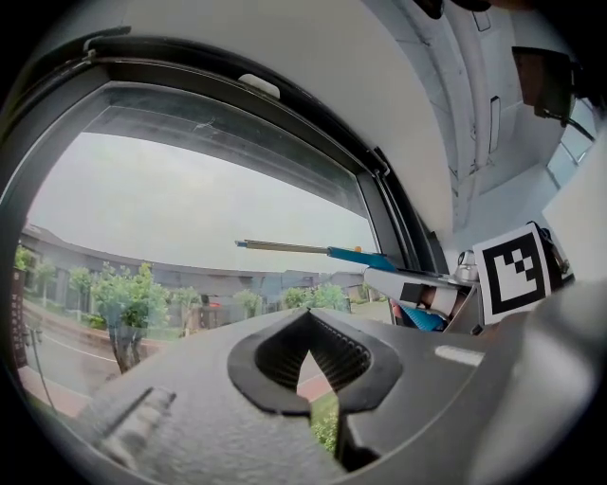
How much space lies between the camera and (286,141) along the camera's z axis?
0.985 feet

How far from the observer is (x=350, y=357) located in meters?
0.062

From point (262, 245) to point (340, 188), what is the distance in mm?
311

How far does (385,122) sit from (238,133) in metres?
0.458

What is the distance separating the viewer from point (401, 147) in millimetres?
447

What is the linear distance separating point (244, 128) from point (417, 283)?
37.5 cm

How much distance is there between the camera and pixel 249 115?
25.0cm

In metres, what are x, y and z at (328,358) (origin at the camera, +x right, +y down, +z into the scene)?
(0.016, 0.079, 0.078)

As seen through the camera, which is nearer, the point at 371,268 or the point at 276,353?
the point at 276,353

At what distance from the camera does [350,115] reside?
13.65 inches

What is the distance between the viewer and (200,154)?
0.181 metres

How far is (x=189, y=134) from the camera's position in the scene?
16.6 centimetres

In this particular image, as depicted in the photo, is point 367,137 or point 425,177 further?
point 425,177

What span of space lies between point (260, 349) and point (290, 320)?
0.098ft

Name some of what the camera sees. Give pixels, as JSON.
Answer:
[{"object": "squeegee", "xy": [312, 249]}]

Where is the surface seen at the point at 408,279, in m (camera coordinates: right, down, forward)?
(0.100, 0.040, 0.119)

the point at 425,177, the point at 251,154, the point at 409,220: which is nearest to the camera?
the point at 251,154

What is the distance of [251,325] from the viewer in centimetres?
7.7
